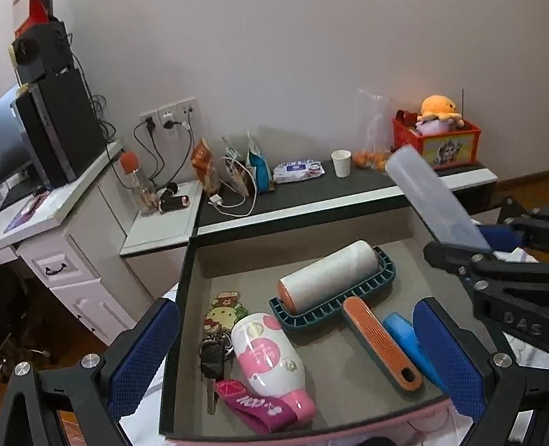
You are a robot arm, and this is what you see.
I need to know if the spot at pixel (x=227, y=171) is closer than 770mm to the camera. Answer yes or no. Answer: No
Of the two, the grey storage box at (x=190, y=329) and the low dark shelf at (x=328, y=191), which is closest to the camera? Answer: The grey storage box
Which of the plush toy at (x=438, y=107) or the lint roller at (x=333, y=279) is the shorter distance from the camera? Answer: The lint roller
Depth reading at the computer at (x=57, y=131)? Answer: About 672mm
How far back from the lens is the blue clip at (x=411, y=348)? Answer: About 207mm
